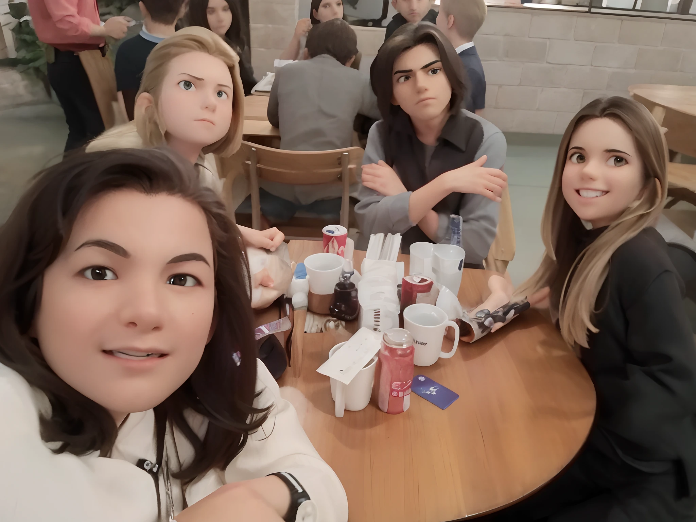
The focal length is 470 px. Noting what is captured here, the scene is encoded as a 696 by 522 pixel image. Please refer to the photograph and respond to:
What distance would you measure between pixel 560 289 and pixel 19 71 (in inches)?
96.5

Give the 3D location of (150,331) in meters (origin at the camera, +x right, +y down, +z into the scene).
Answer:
(-0.22, 0.08, 0.52)

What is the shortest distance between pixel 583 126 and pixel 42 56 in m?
2.39

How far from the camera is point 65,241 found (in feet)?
1.68

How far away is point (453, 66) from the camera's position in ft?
4.55

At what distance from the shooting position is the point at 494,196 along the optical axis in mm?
1334

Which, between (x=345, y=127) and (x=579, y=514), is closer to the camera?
(x=579, y=514)

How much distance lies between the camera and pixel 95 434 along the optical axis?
1.75 ft

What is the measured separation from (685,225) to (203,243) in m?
2.87

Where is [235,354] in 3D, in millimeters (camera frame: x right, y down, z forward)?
(-162, 134, 675)

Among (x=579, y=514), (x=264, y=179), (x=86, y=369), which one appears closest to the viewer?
(x=86, y=369)

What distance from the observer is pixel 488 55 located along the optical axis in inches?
171

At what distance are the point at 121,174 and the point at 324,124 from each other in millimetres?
1838

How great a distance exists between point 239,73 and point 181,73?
175mm

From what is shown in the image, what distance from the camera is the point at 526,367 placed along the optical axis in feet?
3.35

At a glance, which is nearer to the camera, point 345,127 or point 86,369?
point 86,369

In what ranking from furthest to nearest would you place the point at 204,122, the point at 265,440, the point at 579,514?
the point at 204,122
the point at 579,514
the point at 265,440

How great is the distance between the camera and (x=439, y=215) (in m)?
1.56

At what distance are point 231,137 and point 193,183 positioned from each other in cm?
77

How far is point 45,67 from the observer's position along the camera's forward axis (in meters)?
2.26

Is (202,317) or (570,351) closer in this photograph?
(202,317)

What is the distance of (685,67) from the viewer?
4289mm

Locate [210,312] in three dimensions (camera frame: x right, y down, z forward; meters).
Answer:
(-0.17, 0.07, 0.60)
